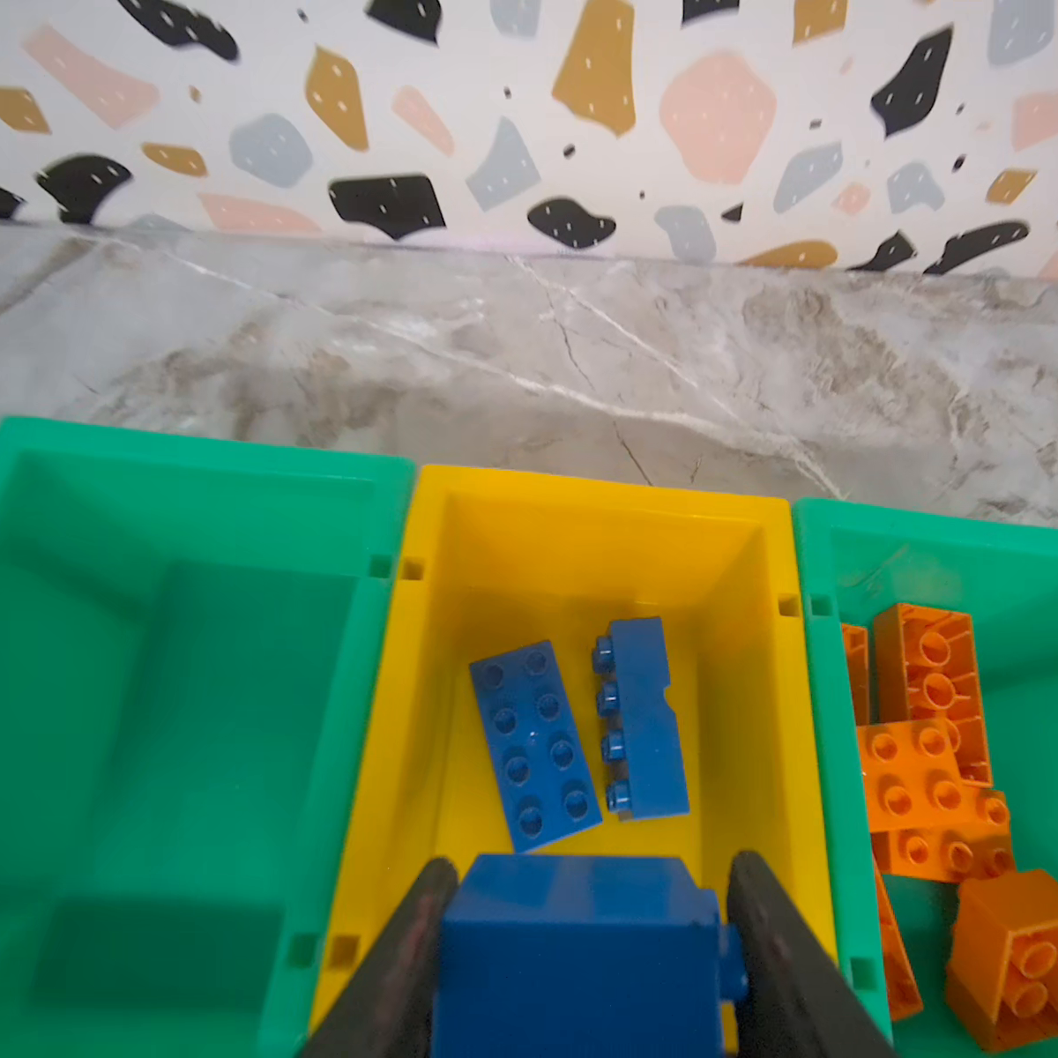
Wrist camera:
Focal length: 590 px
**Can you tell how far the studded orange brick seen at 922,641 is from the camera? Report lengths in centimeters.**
24.0 centimeters

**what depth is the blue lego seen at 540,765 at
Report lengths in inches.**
8.1 inches

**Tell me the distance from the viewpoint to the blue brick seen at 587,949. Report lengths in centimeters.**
7.7 centimeters

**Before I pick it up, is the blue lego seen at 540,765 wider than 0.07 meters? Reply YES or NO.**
NO

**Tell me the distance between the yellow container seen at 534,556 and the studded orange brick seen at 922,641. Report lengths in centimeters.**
16.1 centimeters

